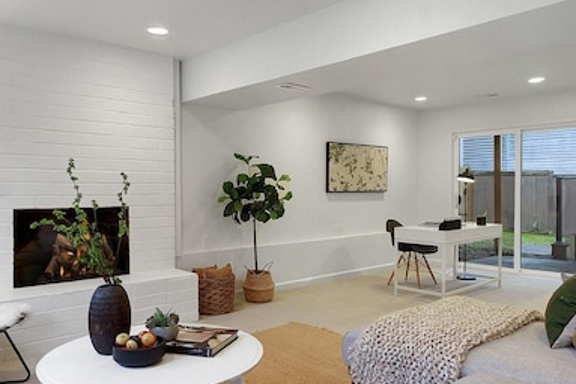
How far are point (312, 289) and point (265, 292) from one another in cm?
84

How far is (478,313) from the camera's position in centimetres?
259

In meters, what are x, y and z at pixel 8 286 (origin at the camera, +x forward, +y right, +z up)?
(3.78, -2.16, -0.73)

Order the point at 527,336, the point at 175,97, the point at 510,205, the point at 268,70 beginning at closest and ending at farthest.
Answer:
the point at 527,336, the point at 268,70, the point at 175,97, the point at 510,205

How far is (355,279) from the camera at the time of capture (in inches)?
257

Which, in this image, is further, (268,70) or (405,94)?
(405,94)

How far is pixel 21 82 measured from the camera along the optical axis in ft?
12.8

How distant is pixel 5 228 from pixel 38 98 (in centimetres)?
104

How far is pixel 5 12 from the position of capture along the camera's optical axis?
143 inches

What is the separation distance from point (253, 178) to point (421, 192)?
3.72 meters

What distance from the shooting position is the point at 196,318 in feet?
14.5

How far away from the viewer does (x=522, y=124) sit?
6772 millimetres

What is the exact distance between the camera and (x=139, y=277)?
428cm

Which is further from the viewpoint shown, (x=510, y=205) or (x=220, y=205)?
(x=510, y=205)

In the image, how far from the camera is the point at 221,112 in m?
5.39

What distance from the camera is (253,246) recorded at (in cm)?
566

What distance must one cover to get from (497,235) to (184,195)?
362cm

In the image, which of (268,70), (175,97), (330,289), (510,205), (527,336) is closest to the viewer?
(527,336)

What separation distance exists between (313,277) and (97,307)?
14.2 feet

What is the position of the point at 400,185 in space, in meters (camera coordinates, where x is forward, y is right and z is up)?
(7.64, 1.72, 0.07)

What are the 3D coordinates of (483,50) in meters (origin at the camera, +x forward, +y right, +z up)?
(3.19, 1.21, 0.86)

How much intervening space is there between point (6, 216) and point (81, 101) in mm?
1108

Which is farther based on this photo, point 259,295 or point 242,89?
point 259,295
